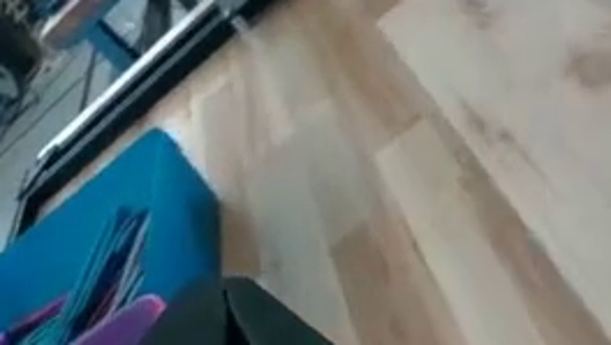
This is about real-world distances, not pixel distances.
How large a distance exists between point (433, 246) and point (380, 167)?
8.3 centimetres

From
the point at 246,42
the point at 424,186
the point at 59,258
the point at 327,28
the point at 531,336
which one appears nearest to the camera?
the point at 531,336

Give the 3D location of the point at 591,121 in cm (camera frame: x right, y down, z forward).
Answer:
(12.1, -2.2, 35.4)

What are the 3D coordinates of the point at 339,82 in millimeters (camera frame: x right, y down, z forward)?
(21, -63, 543)

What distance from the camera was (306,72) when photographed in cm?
59.0

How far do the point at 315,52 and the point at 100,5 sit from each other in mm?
1304

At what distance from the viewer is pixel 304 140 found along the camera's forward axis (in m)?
0.520

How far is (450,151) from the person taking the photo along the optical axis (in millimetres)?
404

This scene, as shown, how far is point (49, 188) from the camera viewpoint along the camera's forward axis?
2.649 feet

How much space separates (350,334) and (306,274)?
0.062 metres

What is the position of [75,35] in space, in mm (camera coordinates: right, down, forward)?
(-568, -339, 1794)

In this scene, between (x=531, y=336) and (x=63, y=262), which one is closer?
(x=531, y=336)

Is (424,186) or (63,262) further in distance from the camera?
(63,262)

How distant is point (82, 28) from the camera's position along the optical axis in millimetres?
1792

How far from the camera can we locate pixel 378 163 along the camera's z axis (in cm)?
44.0

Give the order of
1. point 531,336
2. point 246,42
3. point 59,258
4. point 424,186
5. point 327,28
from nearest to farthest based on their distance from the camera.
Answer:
point 531,336
point 424,186
point 59,258
point 327,28
point 246,42

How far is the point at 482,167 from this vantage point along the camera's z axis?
0.379 meters

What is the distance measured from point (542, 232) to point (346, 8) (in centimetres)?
34.3

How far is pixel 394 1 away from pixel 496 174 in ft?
0.779

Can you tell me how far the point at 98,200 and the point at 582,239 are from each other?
1.139 feet

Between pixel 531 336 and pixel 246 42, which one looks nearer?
pixel 531 336

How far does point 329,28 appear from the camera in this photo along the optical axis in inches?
24.32

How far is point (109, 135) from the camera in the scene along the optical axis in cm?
80.1
